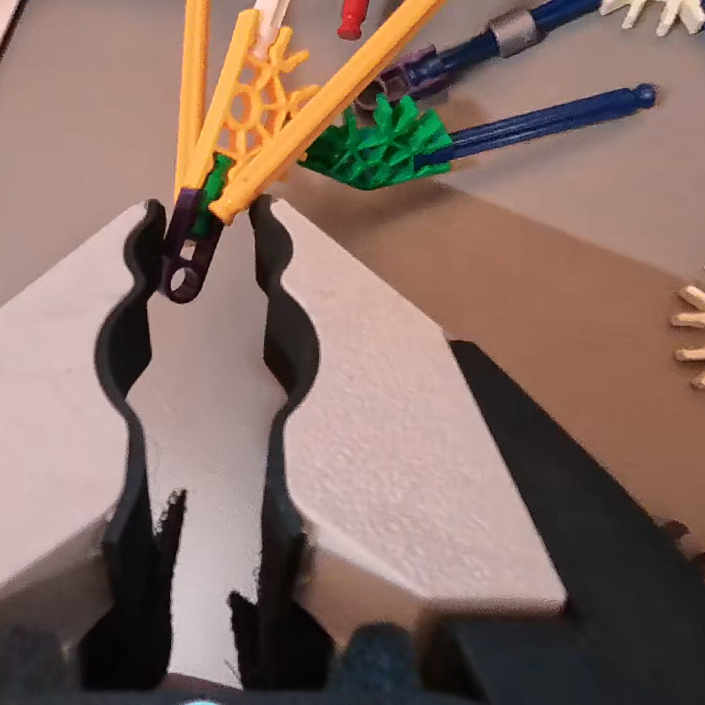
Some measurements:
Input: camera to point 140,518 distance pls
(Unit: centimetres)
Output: About 7.8 cm.
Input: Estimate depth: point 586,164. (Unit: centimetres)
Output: About 17.4 cm.
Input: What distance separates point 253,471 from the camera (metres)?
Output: About 0.176 m.
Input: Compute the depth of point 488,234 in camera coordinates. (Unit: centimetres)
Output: About 17.5 cm.
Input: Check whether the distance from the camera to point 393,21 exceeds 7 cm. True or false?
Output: True.
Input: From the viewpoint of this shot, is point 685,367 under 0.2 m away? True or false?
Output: True.
